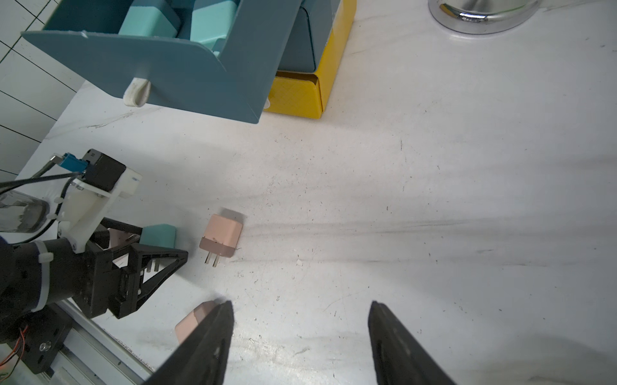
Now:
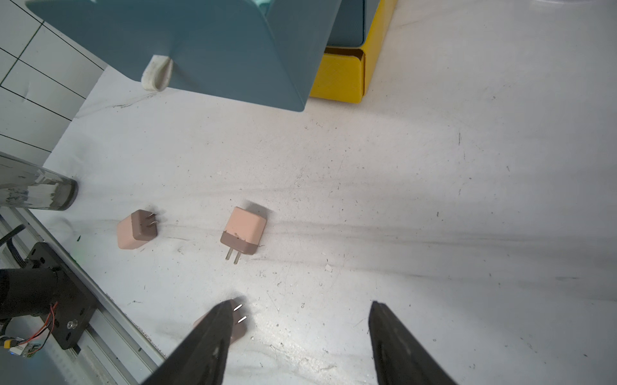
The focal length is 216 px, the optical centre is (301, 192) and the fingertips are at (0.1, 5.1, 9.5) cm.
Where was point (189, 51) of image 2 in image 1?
[164, 77]
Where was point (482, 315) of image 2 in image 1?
[425, 288]
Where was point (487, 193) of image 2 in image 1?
[424, 188]
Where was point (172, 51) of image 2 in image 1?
[150, 75]
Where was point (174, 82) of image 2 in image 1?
[152, 99]
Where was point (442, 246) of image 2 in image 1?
[391, 235]
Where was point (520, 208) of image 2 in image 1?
[449, 198]
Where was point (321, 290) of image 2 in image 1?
[294, 283]
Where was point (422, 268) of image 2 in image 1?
[377, 254]
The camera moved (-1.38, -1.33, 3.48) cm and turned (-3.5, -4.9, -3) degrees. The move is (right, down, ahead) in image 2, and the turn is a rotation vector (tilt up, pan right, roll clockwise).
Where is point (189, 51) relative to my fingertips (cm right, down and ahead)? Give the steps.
In image 1: (164, 77)
Lens distortion: small
Corrected for the turn = (164, 77) rotated by (3.5, 4.9, 3) degrees = (191, 59)
Disparity in y = 59 - 51 = 8 px, too small to triangulate
Depth by eye ≈ 12.5 cm
Right of the camera ≈ -6.5 cm
Down from the camera ≈ -7.6 cm
From the fingertips = (right, down, depth) - fingertips = (-6.5, -7.6, 12.5) - (0.1, 5.1, 9.5) = (-6.6, -12.7, 3.0) cm
Between the fingers? no
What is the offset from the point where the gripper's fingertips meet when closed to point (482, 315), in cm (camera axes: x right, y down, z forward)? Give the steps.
In image 1: (425, 288)
Lens distortion: small
Corrected for the turn = (425, 288) rotated by (3.5, 4.9, 3) degrees = (442, 284)
Disparity in x = 442 - 482 = -40 px
Pixels from centre = 442 - 301 = 141 px
Depth = (focal length * move right - pixels from centre * move ahead) / disparity = (216 * (-1.38) - 141 * 3.48) / (-40) = (-298.08 - 490.68) / (-40) = -788.76 / (-40) = 19.7 cm
Right of the camera ≈ 16.6 cm
Down from the camera ≈ 10.5 cm
From the fingertips = (right, down, depth) - fingertips = (16.6, 10.5, 19.7) - (0.1, 5.1, 9.5) = (16.5, 5.4, 10.2) cm
Between the fingers? no
